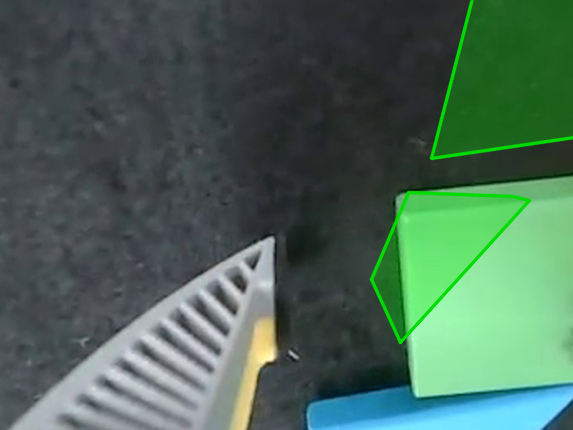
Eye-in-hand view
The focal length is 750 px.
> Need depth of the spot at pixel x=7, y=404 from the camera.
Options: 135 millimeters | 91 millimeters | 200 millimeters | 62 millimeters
135 millimeters
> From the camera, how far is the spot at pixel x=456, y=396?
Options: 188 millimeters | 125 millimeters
125 millimeters
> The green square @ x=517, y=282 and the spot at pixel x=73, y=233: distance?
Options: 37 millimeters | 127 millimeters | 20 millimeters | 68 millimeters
68 millimeters
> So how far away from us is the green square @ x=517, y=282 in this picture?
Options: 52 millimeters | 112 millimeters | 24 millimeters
112 millimeters
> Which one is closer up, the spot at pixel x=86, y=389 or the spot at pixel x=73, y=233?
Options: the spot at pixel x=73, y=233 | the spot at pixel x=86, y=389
the spot at pixel x=86, y=389
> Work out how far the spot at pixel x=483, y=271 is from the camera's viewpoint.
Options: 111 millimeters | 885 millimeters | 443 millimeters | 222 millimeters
111 millimeters
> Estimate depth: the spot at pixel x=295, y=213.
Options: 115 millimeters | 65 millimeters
115 millimeters
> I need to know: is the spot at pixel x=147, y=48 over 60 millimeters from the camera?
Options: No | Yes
Yes
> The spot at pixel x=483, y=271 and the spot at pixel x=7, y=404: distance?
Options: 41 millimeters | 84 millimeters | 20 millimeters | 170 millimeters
84 millimeters
